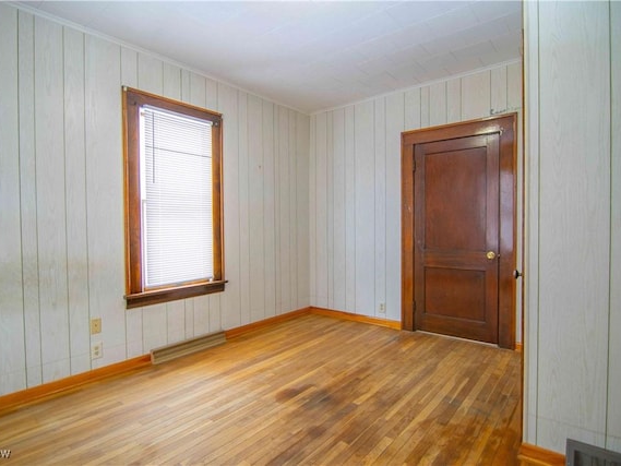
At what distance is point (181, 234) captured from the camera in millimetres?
3277

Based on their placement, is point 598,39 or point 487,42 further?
point 487,42

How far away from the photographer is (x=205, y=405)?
7.48ft

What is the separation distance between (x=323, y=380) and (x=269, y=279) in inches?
68.5

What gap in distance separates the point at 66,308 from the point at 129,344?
0.60 meters

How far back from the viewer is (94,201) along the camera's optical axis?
2641 mm

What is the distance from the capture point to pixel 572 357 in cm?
168

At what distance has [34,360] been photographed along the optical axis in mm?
2330

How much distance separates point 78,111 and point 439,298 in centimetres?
386

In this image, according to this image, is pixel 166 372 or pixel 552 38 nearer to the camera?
pixel 552 38

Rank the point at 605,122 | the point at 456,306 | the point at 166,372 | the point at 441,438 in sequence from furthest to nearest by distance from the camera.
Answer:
the point at 456,306 → the point at 166,372 → the point at 441,438 → the point at 605,122

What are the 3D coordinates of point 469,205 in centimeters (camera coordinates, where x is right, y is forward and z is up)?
(167, 360, 29)

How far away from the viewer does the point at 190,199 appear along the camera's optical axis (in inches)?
131

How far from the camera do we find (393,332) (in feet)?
12.9

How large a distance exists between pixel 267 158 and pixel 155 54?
5.34ft

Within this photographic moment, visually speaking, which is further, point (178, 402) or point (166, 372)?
point (166, 372)

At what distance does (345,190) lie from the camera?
4.51 m

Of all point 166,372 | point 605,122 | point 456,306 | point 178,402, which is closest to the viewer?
point 605,122

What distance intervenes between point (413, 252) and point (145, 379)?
9.77 feet

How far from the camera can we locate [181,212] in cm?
327

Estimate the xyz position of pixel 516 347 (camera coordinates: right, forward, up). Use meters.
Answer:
(2.00, 3.34, -1.12)

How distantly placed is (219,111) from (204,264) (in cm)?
165

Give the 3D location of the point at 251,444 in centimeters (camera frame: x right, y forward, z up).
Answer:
(-33, 186, -118)
